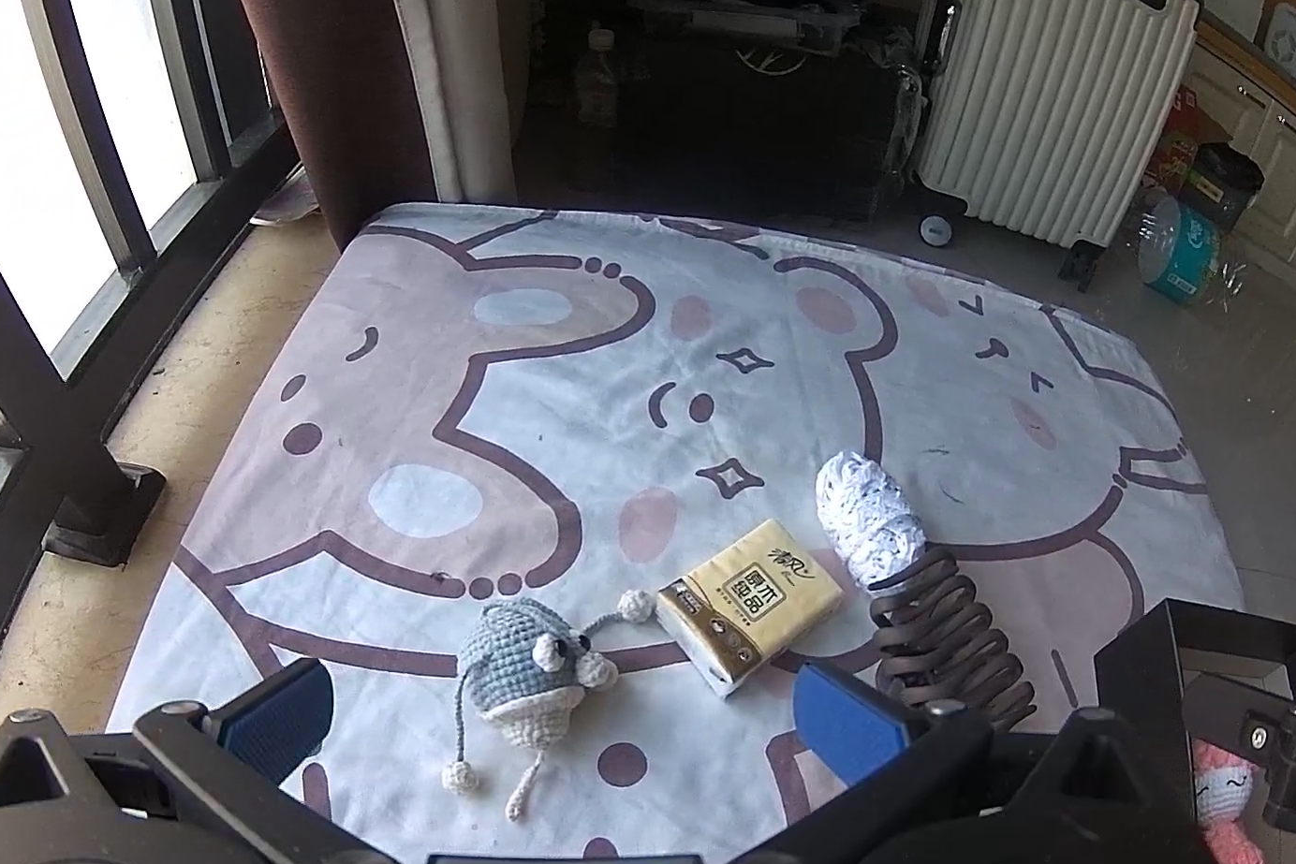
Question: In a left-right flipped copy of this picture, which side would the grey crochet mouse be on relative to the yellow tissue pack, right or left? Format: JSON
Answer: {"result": "right"}

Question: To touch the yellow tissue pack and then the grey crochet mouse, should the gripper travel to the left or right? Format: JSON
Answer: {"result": "left"}

